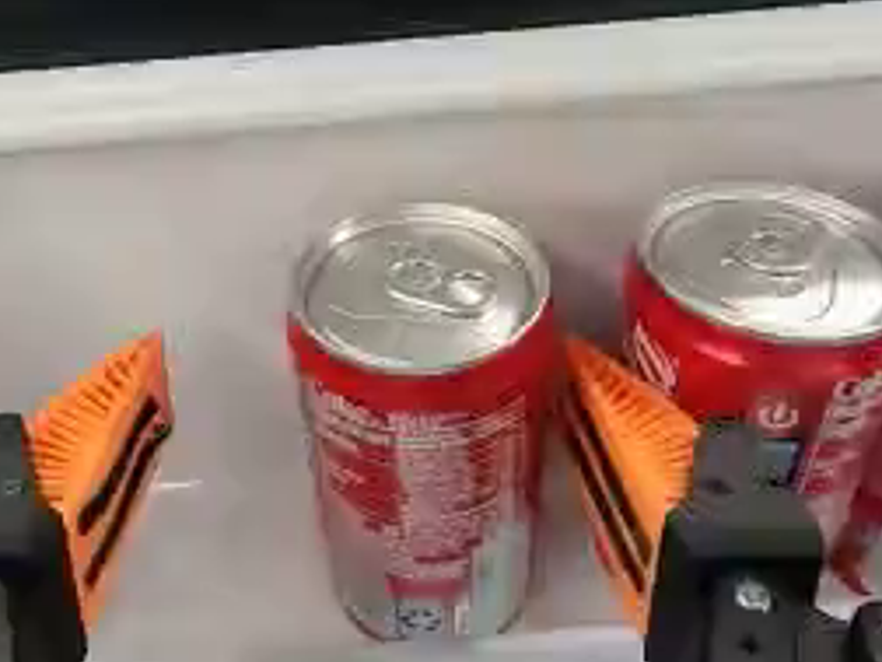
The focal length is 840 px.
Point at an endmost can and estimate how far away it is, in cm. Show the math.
Location: (425, 446)
Opposite edges: (309, 440), (558, 405)
Apparent span = √((558 − 309)² + (440 − 405)²) = 251 px
True span ≈ 5.3 cm
Depth = focal length × true span ÷ apparent span = 840 × 5.3 ÷ 251 = 17.7 cm
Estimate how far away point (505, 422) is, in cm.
16.9
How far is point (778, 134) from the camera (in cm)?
18.5
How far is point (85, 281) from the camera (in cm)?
19.2
